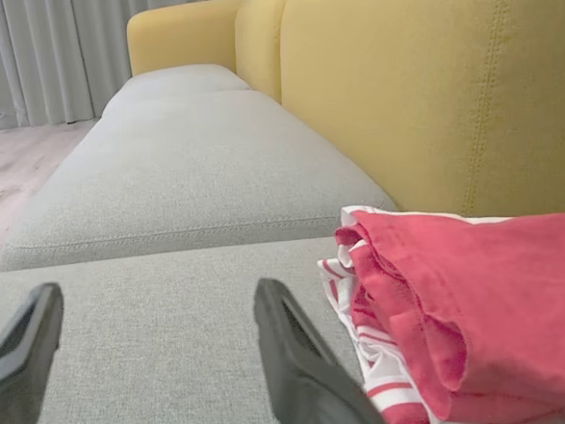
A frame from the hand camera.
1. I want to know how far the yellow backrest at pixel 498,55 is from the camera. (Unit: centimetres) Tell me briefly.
Around 56.1 centimeters.
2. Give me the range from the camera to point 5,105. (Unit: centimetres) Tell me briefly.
Depth: 330.9 centimeters.
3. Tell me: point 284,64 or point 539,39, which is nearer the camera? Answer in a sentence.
It looks like point 539,39 is nearer.
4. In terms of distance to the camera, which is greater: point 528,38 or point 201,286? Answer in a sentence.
Point 528,38 lies farther out.
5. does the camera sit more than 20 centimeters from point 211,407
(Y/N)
Y
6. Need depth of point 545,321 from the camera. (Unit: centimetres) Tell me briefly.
Depth: 22.6 centimeters.
